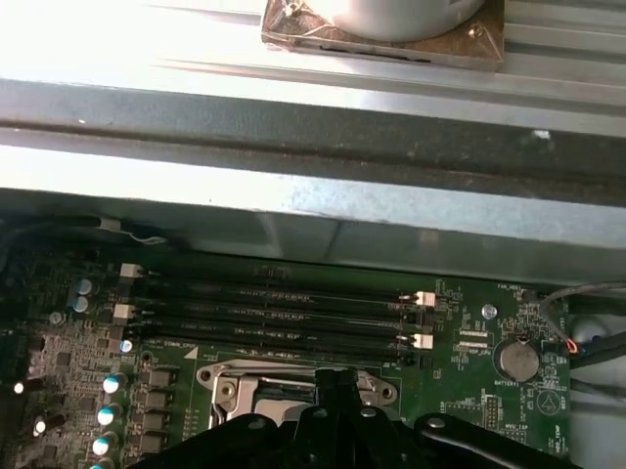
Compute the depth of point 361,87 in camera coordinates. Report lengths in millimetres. 255 mm
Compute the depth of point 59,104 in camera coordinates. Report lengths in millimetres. 63 mm
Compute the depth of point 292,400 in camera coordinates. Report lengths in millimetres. 191 mm
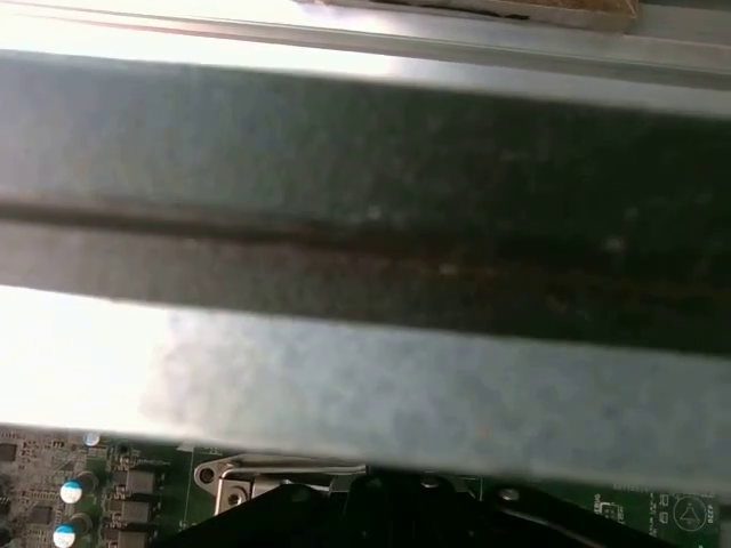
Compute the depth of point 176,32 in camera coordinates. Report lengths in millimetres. 209 mm
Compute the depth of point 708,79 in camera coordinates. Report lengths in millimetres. 210 mm
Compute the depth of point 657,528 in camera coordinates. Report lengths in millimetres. 165 mm
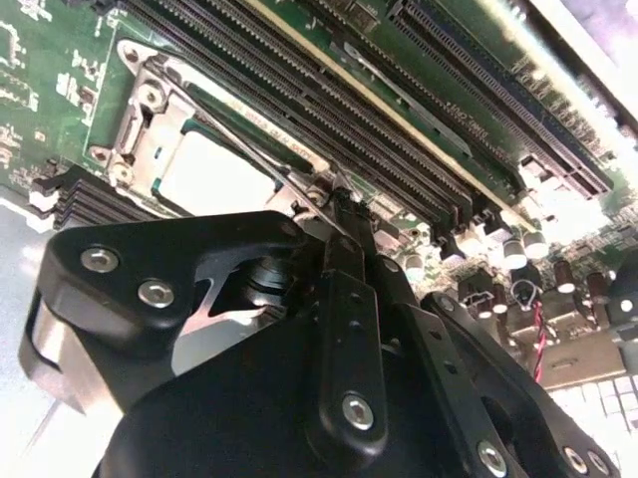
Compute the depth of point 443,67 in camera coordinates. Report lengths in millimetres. 106 mm
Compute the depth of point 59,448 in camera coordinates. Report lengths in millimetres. 166 mm
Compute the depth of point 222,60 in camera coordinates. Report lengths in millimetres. 126 mm
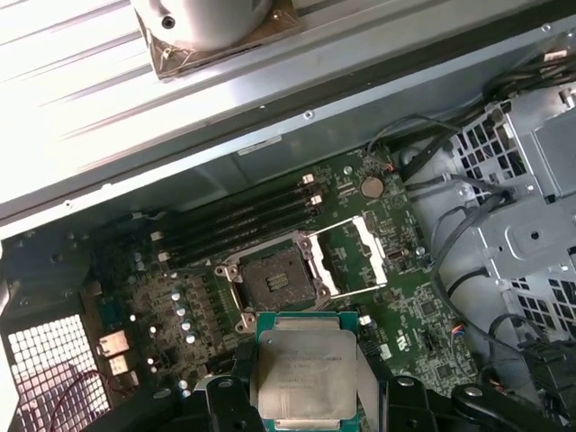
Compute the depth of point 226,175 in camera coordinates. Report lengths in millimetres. 272 mm
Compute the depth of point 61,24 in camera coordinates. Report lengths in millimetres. 381 mm
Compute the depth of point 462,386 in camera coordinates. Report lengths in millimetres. 109 mm
